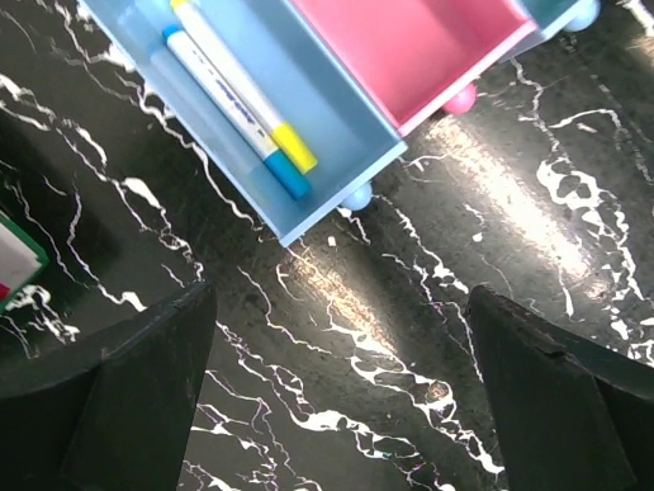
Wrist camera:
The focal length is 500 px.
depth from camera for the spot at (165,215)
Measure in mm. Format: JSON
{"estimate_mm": 315}
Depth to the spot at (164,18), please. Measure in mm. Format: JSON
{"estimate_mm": 289}
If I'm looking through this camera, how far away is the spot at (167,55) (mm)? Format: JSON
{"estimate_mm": 286}
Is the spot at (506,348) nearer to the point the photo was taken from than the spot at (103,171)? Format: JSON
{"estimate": true}
